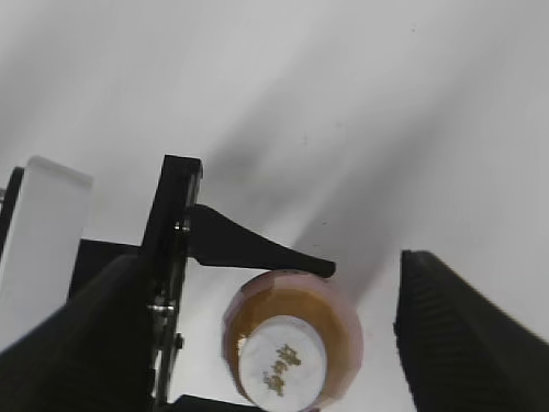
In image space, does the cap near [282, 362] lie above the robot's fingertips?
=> no
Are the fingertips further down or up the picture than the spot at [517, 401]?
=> up
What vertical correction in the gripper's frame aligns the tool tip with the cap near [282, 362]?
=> 5.7 centimeters down
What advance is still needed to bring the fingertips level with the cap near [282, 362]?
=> 4.0 centimeters
